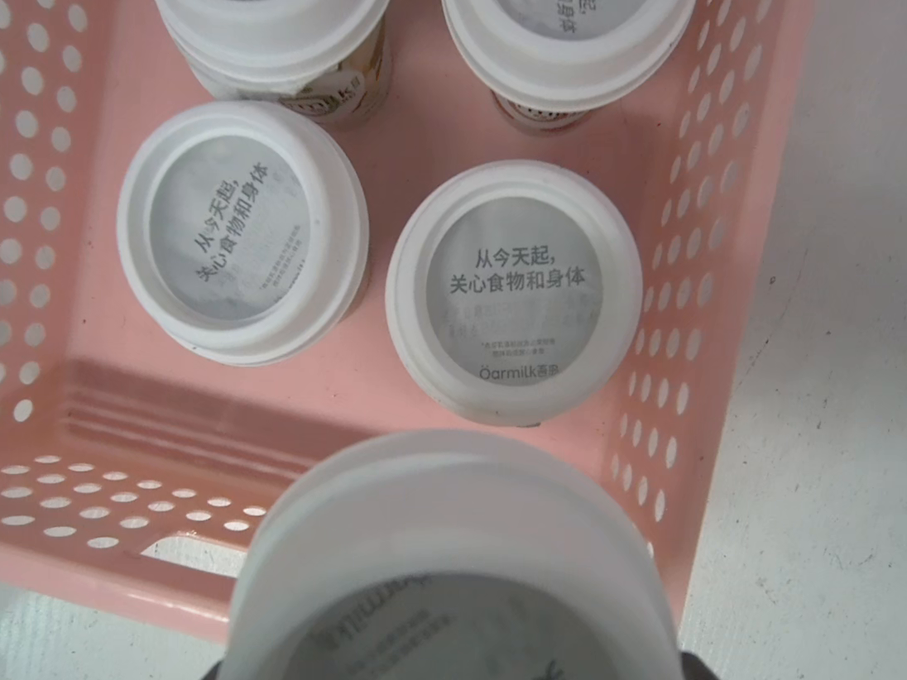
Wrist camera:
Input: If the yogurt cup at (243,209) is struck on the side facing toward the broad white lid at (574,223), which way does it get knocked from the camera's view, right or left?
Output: Left
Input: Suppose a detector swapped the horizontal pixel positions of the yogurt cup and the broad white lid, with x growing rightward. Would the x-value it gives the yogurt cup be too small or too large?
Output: Too large
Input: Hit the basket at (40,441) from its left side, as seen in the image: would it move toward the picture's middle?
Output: Yes
